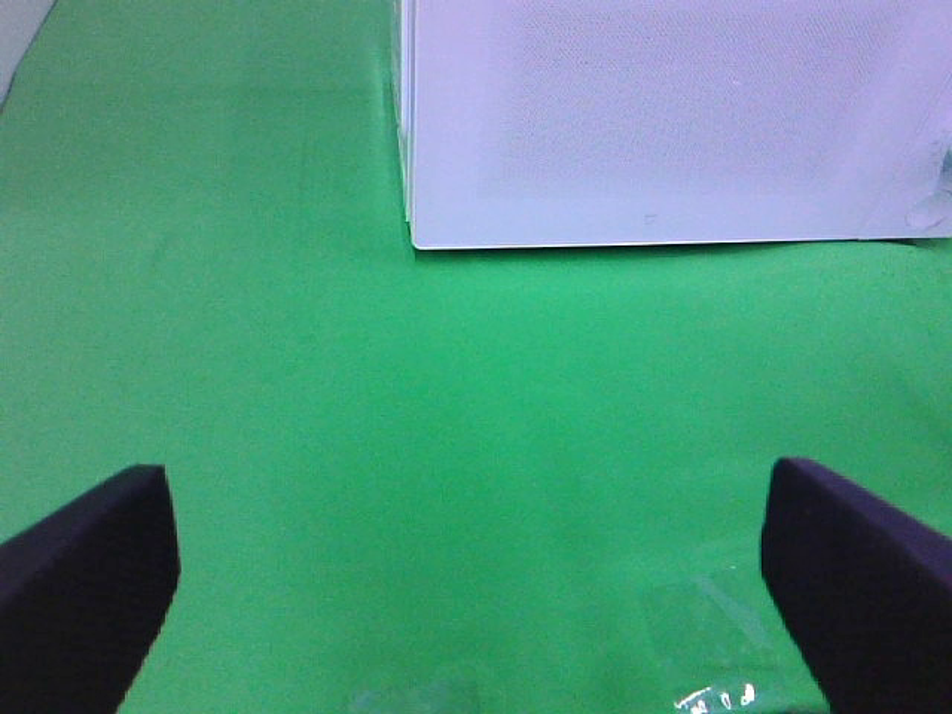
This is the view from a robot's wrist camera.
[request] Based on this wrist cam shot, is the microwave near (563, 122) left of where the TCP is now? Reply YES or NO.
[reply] NO.
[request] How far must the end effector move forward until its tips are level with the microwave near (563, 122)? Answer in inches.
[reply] Still 15.2in.
